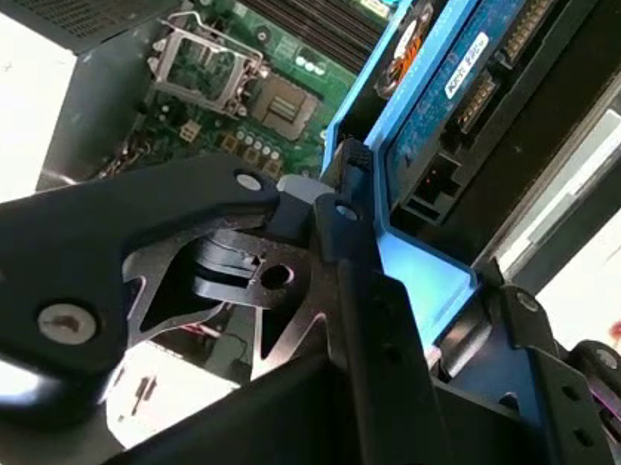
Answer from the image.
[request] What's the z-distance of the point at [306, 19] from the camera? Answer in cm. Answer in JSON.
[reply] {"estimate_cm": 39.5}
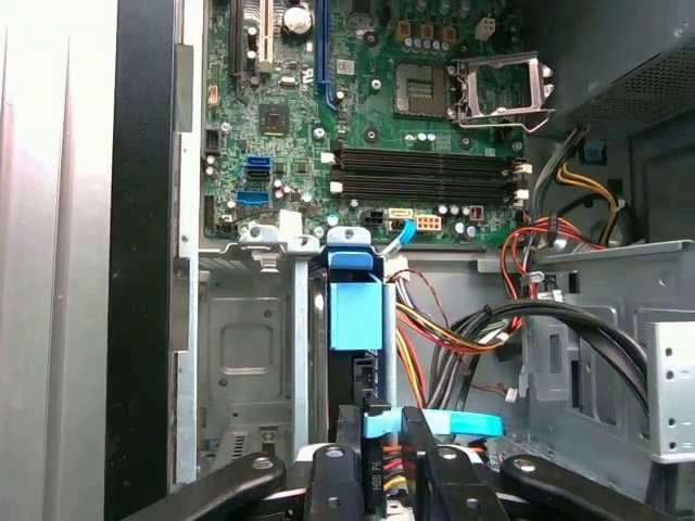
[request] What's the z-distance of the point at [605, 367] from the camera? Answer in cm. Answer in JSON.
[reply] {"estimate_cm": 30.6}
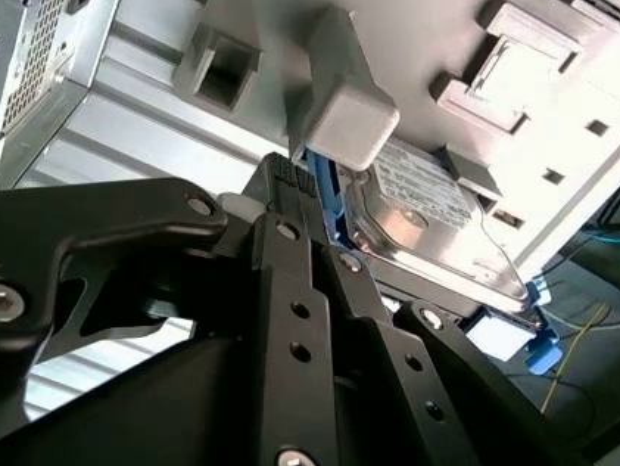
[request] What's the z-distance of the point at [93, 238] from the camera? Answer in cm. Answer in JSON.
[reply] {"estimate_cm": 8.8}
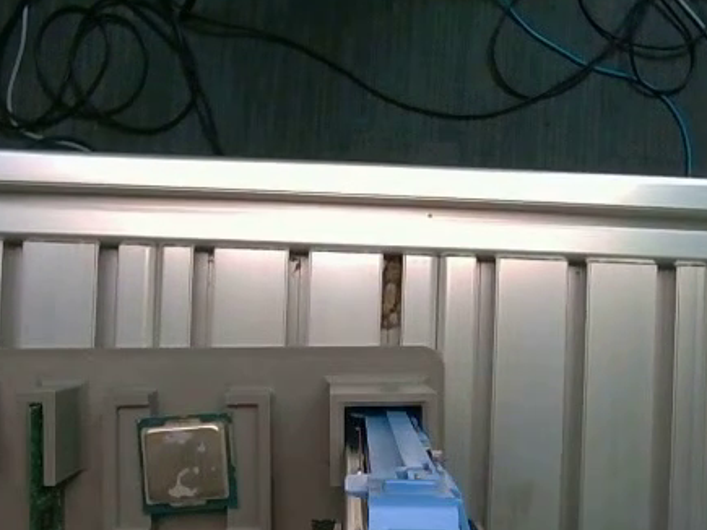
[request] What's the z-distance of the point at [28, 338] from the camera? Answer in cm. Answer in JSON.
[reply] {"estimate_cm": 26.8}
